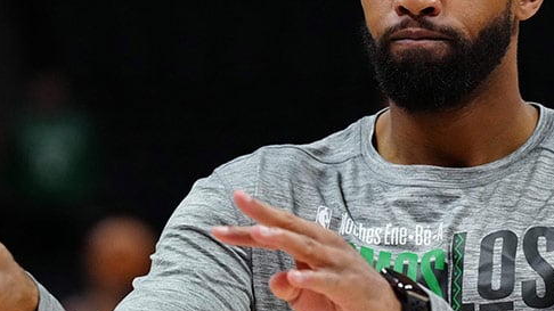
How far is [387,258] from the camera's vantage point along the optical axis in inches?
239

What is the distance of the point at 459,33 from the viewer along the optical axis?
6023 mm

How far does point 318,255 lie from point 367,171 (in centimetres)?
155

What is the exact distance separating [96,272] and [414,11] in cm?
1128

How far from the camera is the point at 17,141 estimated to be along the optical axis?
83.7 feet

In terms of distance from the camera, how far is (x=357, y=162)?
21.1ft

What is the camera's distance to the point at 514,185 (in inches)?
244

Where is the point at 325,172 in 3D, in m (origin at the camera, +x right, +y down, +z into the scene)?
(0.09, 0.03, 6.45)

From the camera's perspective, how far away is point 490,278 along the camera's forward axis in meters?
5.99

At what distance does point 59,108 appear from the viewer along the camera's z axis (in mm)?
25555

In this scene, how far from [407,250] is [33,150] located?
63.1ft

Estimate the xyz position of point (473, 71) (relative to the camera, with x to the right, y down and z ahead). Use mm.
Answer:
(343, -147, 6092)

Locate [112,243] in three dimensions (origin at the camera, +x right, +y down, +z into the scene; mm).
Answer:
(-792, 422, 16852)

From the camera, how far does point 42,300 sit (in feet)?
17.2

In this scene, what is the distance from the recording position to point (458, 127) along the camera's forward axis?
6256 mm

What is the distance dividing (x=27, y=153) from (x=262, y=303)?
1920cm
